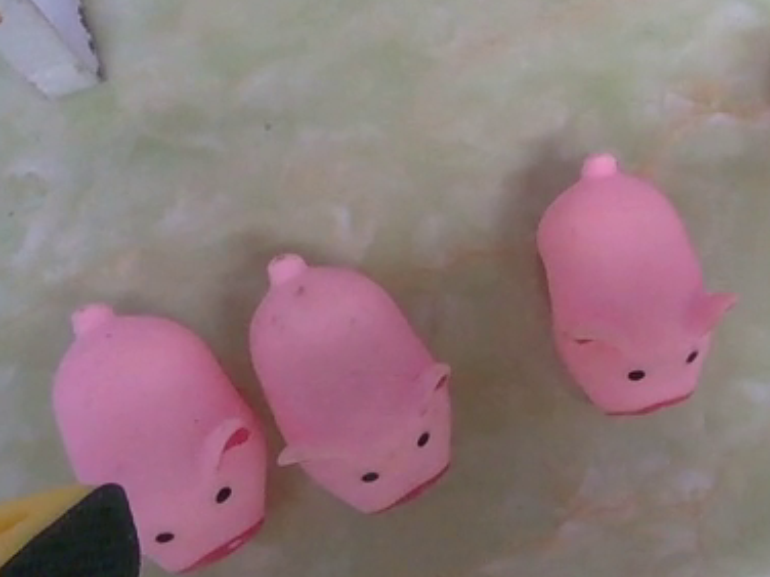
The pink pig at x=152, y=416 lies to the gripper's left.
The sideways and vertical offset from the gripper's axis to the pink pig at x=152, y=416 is 5.7 centimetres left and 2.3 centimetres down.
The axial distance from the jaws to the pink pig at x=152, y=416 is 3.4 centimetres.
